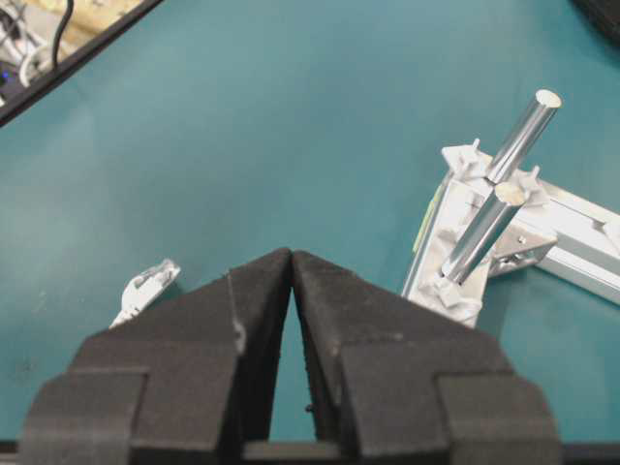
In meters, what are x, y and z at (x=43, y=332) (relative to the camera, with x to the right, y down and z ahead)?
(-0.101, 0.035, 0.241)

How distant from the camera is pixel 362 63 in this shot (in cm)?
39.2

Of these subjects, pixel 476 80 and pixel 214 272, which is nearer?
pixel 214 272

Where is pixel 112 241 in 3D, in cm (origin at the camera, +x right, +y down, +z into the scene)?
(-8.3, 0.0, 27.0)

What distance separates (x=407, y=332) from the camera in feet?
0.282

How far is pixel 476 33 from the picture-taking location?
44.2 centimetres

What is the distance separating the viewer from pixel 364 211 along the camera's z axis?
30.9 centimetres

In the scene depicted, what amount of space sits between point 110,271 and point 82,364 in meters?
0.193

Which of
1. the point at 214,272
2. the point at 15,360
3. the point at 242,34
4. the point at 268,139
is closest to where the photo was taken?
the point at 15,360

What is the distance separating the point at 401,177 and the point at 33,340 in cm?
19.2

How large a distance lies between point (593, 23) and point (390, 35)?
177mm

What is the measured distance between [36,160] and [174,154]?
6.3 centimetres

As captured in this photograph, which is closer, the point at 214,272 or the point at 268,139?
the point at 214,272

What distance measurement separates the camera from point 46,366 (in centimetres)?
23.4

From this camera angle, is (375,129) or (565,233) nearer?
(565,233)

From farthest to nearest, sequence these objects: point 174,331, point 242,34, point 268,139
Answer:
point 242,34 → point 268,139 → point 174,331

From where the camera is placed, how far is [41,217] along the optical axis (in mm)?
270

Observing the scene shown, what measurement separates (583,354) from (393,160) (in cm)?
13.4

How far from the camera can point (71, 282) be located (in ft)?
0.837

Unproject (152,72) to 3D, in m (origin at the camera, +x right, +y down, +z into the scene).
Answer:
(-0.085, -0.093, 0.347)

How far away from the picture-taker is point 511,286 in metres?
0.298

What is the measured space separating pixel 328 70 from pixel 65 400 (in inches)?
13.19

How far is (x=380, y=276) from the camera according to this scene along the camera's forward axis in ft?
0.937
